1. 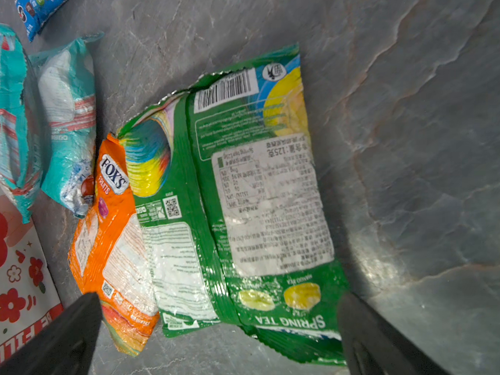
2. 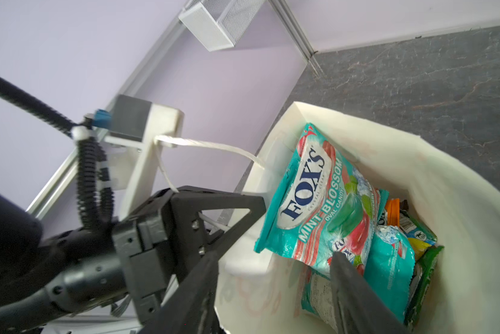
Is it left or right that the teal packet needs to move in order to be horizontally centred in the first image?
right
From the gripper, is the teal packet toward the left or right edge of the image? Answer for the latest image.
right
